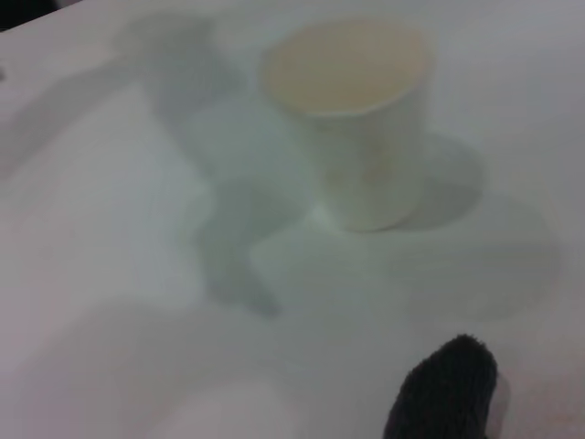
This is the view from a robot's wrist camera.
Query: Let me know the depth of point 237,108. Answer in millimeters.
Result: 366 mm
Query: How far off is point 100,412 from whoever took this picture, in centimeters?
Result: 23.9 cm
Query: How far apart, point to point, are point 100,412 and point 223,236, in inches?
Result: 4.0 in
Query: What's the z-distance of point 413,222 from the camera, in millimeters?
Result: 270 mm
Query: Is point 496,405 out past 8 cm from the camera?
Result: yes
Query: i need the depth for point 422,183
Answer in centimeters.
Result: 27.9 cm
